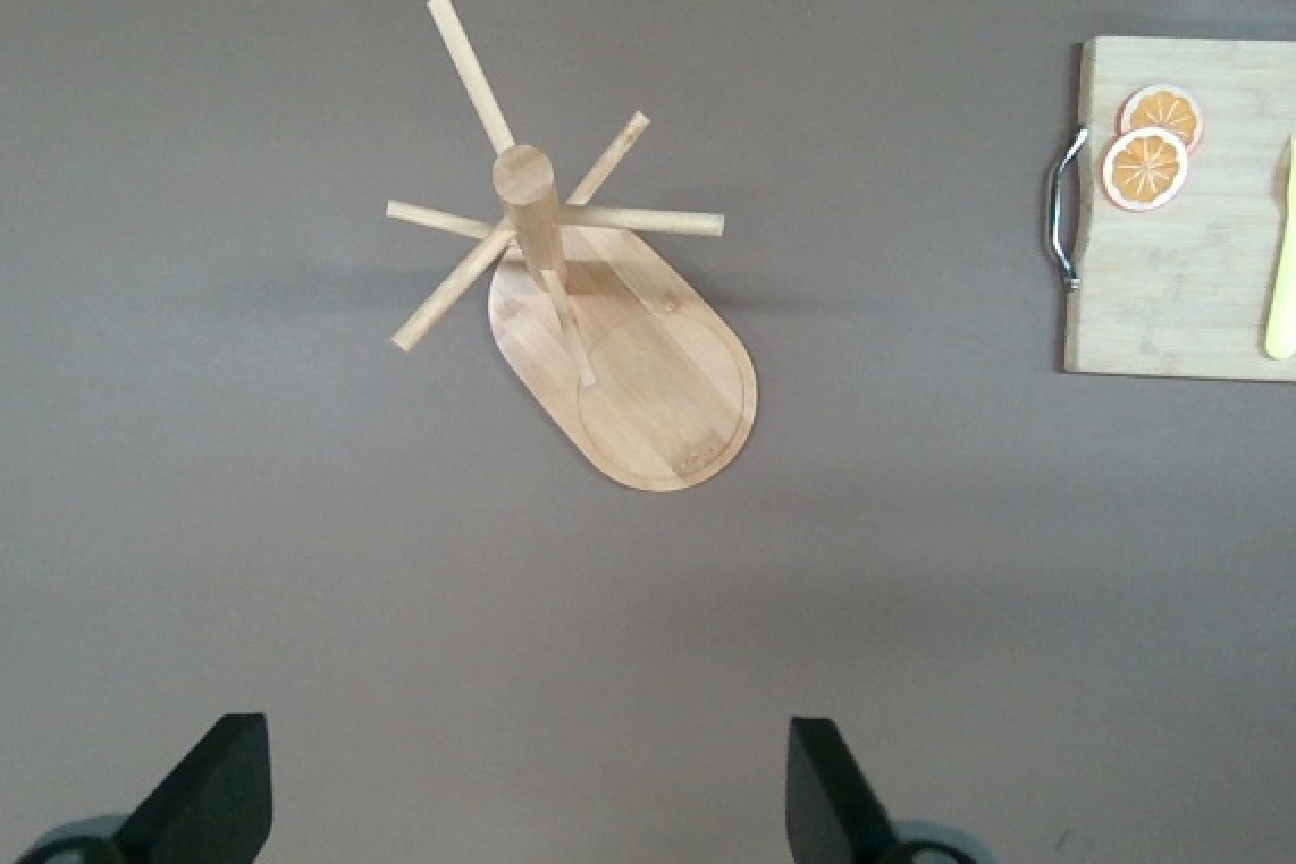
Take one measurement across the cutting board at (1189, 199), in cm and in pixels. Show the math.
Physical size ≈ 23.8 cm
Edges: (1183, 374), (1195, 39)
Size in the image = √((1195 − 1183)² + (374 − 39)²) = 335 px
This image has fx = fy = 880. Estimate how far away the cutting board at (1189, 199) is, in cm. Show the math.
Depth = focal length × physical size ÷ size in the image = 880 × 23.8 ÷ 335 = 62.5 cm
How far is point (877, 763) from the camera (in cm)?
65.2
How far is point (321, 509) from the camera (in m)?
0.643
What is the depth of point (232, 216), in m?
0.634
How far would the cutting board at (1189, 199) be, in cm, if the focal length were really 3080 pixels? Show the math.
Depth = focal length × physical size ÷ size in the image = 3080 × 23.8 ÷ 335 = 218.8 cm
